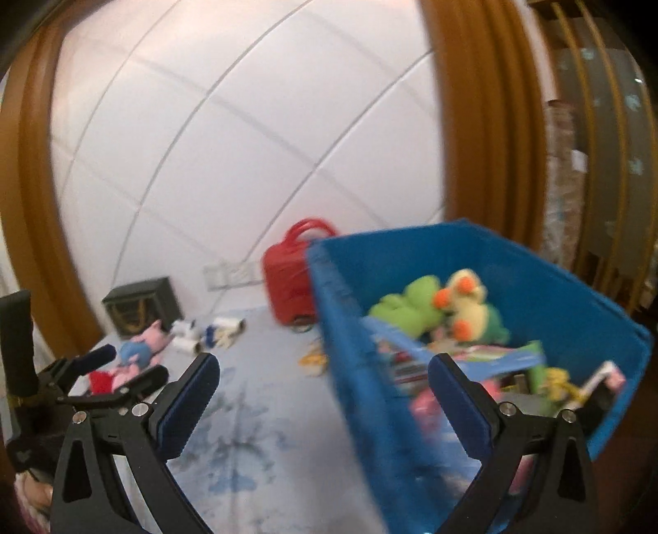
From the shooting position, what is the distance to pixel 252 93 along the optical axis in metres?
0.563

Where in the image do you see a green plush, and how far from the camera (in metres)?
(404, 310), 0.547 metres

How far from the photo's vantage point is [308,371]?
0.575m

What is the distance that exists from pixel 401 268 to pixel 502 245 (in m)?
0.252

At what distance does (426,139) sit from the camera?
69.0 cm

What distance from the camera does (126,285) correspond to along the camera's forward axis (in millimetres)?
720

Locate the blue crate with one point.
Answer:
(353, 394)

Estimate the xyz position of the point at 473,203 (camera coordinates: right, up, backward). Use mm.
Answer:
(486, 249, -695)

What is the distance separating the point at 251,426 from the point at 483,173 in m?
0.945

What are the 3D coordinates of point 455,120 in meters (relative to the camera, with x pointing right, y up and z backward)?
(0.394, 0.483, -0.578)

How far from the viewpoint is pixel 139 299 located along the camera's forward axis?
654 mm

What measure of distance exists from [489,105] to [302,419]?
39.11 inches

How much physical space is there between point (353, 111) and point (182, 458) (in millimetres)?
976

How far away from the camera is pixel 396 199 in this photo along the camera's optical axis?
77.0 centimetres

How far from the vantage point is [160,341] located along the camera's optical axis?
655mm

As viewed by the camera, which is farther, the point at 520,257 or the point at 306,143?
the point at 306,143

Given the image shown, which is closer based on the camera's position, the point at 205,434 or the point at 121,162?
the point at 205,434

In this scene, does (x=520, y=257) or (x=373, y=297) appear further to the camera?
(x=373, y=297)

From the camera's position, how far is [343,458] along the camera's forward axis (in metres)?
0.372
